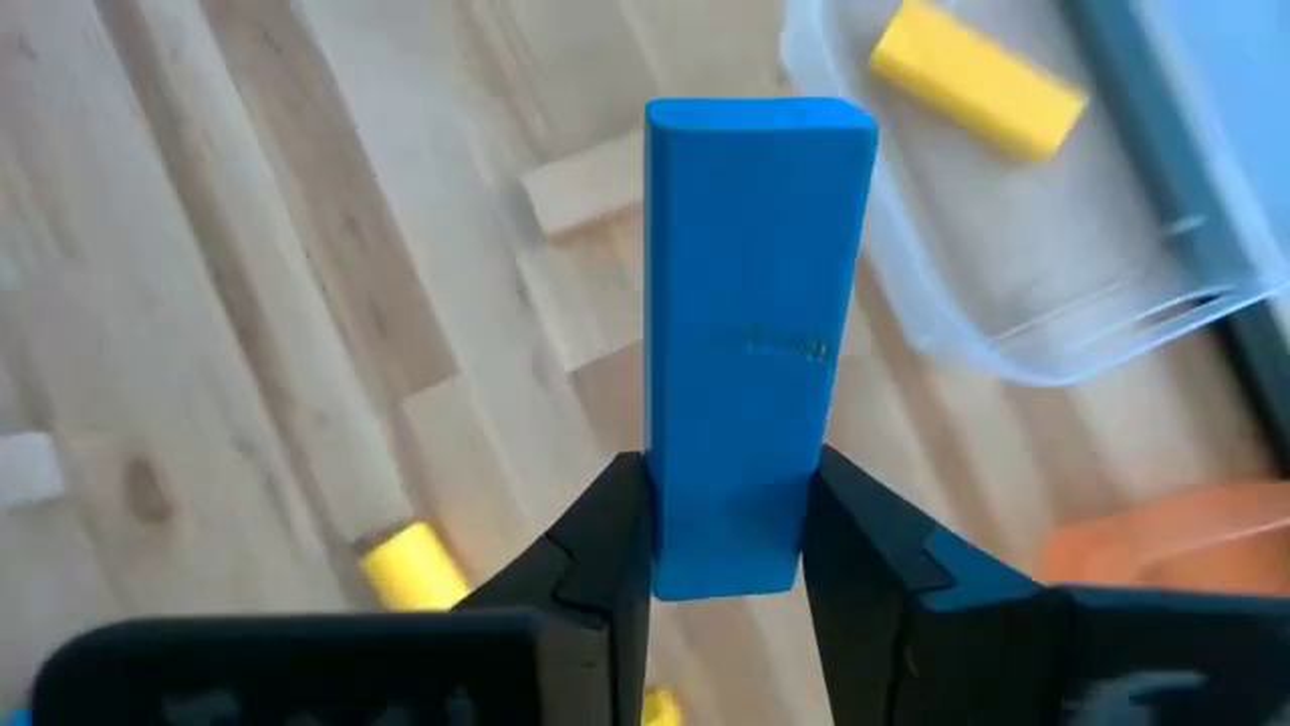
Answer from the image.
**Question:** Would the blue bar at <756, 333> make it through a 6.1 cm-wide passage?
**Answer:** yes

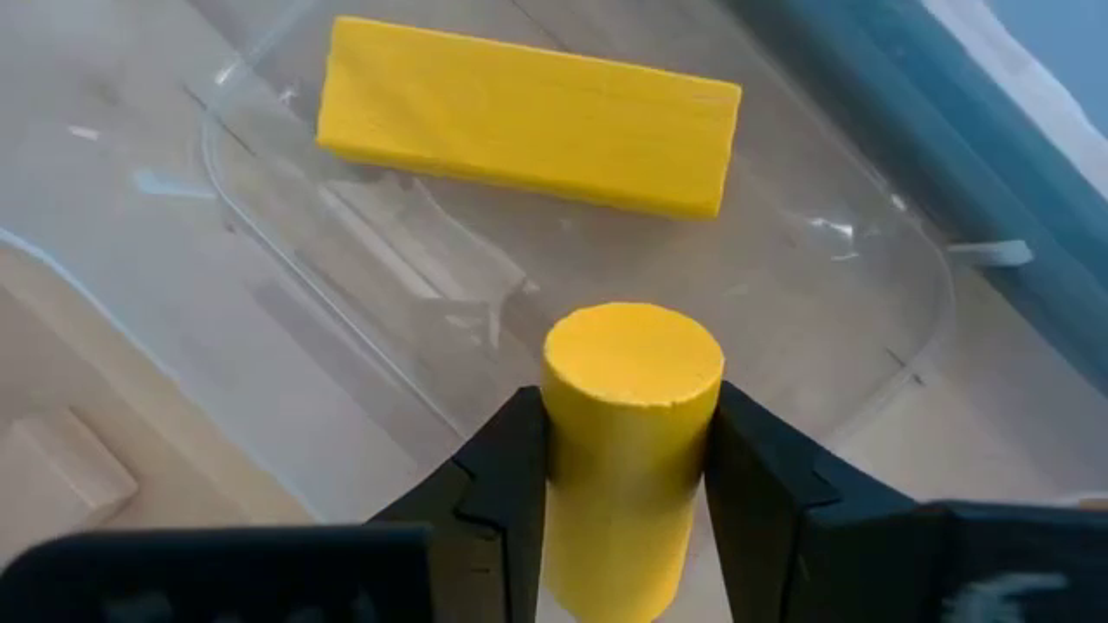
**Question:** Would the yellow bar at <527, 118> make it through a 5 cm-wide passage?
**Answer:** yes

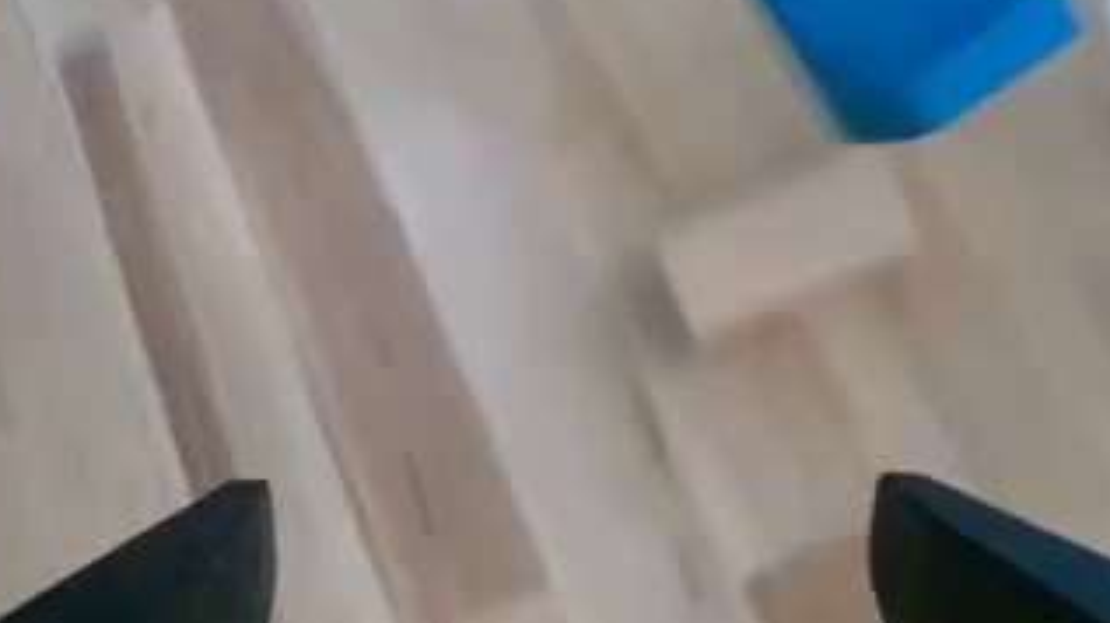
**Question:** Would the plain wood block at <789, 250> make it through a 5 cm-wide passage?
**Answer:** yes

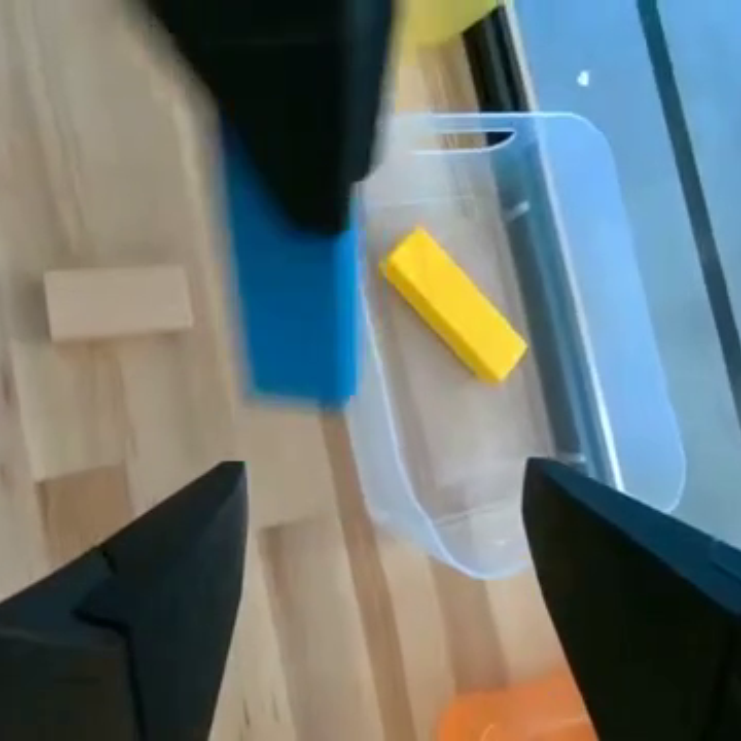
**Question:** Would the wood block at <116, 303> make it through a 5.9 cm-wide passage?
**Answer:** yes

